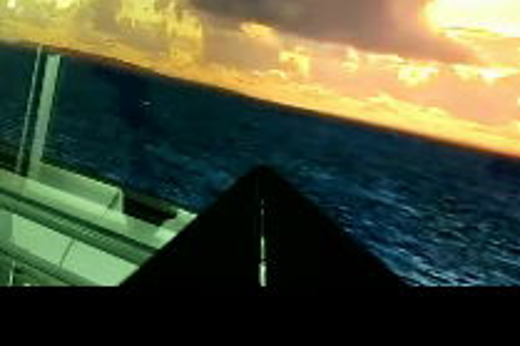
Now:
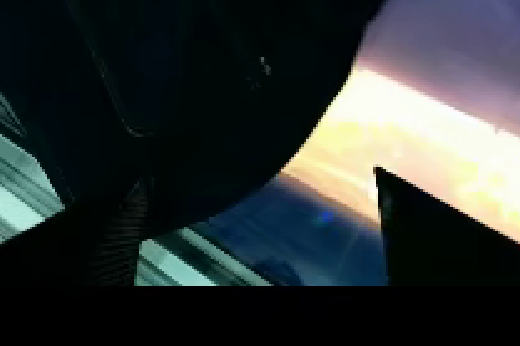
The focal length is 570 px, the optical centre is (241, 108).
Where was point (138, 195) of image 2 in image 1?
on the gripper
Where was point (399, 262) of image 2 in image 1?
on the gripper
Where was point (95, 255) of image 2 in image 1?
on the gripper
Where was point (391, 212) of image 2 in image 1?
on the gripper
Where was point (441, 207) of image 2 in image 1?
on the gripper
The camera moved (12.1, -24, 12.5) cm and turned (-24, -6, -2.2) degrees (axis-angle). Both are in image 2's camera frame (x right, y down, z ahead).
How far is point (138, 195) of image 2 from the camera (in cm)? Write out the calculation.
In image 1: it moves with the camera, so can't triangulate
Estimated depth ~ 15.2 cm
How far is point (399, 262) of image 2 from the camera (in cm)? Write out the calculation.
In image 1: it moves with the camera, so can't triangulate
Estimated depth ~ 14.9 cm
